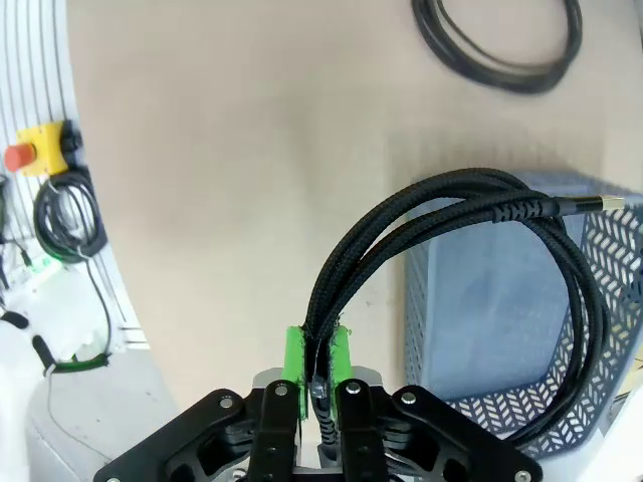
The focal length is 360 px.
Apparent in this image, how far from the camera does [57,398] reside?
1711 mm

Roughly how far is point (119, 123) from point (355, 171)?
22.6 centimetres

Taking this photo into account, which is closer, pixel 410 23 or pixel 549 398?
pixel 410 23

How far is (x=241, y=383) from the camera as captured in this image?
415 millimetres

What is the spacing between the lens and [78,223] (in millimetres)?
478

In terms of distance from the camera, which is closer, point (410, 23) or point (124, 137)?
point (410, 23)

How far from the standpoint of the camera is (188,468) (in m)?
0.083

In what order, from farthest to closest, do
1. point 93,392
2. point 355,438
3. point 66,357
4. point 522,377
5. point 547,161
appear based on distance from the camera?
point 93,392 → point 66,357 → point 522,377 → point 547,161 → point 355,438

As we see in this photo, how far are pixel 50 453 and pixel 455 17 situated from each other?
351.9 cm

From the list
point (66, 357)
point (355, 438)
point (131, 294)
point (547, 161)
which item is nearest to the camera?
point (355, 438)

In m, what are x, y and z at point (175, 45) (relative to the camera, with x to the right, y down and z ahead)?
(-0.127, -0.177, 0.264)

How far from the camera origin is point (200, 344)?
1.287 ft

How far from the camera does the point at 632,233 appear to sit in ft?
0.785

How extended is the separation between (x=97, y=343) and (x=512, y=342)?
653 millimetres

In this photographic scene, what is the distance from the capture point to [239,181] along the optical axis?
1.032 feet

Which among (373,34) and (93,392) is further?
(93,392)

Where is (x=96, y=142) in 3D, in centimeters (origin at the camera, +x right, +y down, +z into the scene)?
(-22.0, -10.5, 29.8)

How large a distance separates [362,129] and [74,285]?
1.657 ft

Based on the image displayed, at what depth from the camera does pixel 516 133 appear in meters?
0.288

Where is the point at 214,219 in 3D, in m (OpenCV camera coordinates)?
(-0.100, -0.027, 0.330)

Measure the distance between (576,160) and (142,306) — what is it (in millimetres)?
490

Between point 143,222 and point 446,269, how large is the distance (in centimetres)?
30.3

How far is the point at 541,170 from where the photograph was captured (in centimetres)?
30.0
